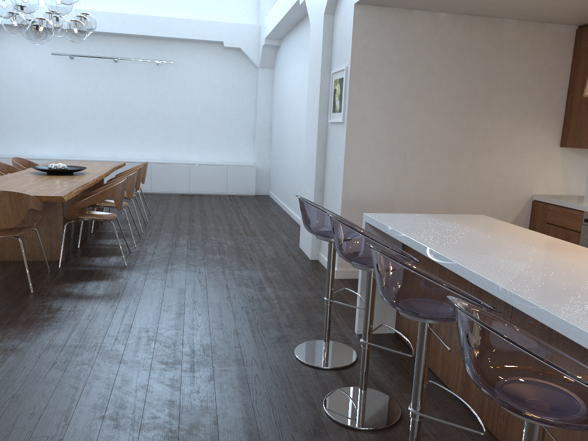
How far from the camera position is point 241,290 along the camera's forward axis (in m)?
4.43

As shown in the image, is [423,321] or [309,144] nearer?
[423,321]

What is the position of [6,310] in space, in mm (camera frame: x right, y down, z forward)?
(-2104, 657, 3720)

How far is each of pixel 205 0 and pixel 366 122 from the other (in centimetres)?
674

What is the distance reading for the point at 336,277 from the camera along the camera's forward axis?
4894 millimetres

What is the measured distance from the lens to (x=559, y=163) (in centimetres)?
514

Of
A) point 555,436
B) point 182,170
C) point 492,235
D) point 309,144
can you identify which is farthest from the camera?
point 182,170

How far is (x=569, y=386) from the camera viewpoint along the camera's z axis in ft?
3.35

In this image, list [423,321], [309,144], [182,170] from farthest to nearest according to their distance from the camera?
[182,170] → [309,144] → [423,321]

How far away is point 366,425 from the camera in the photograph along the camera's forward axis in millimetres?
2455

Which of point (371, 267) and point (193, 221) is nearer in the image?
point (371, 267)

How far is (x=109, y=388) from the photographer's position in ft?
8.90

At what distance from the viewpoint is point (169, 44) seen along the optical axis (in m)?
10.0

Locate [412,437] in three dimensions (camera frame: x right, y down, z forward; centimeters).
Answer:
(45, 83, 195)

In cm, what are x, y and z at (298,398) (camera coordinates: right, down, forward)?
(2, 94, 270)

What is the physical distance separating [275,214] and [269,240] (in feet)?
6.35

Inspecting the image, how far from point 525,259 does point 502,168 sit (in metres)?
2.93

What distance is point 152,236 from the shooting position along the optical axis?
6.30 meters

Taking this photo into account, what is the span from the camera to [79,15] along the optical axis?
5598 mm

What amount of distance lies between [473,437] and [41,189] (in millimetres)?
4044

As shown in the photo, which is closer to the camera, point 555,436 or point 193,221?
point 555,436

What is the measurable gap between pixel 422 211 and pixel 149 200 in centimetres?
574

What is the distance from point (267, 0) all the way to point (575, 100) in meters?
6.72
